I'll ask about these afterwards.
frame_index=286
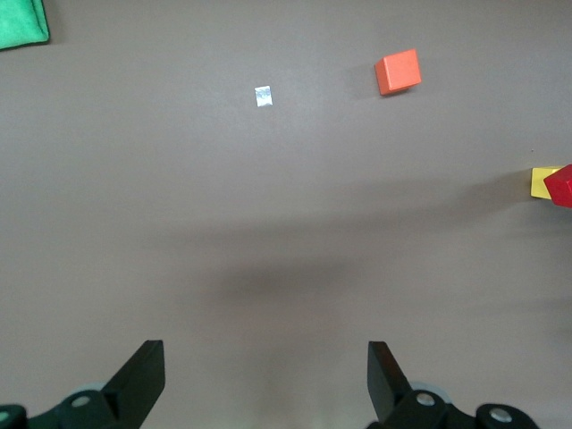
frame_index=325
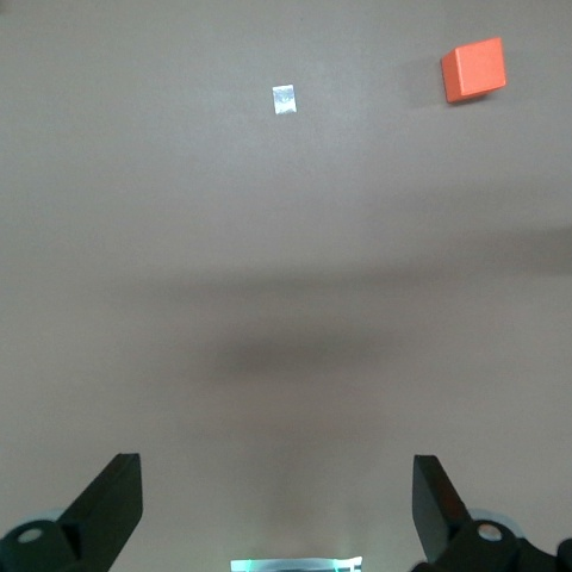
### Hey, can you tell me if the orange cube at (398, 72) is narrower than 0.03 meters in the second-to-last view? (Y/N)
N

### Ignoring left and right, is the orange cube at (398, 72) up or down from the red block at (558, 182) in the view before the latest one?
up

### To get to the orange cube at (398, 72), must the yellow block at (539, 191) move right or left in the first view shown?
left

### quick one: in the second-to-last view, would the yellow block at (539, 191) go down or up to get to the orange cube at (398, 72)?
up

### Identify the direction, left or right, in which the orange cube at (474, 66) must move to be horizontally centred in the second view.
left

